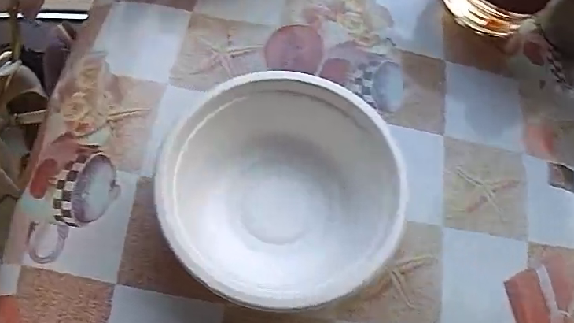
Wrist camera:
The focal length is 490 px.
(1) Confirm or deny: the white foam bowl at (x=279, y=183) is wider than 0.09 m. Yes or no?
Solution: yes
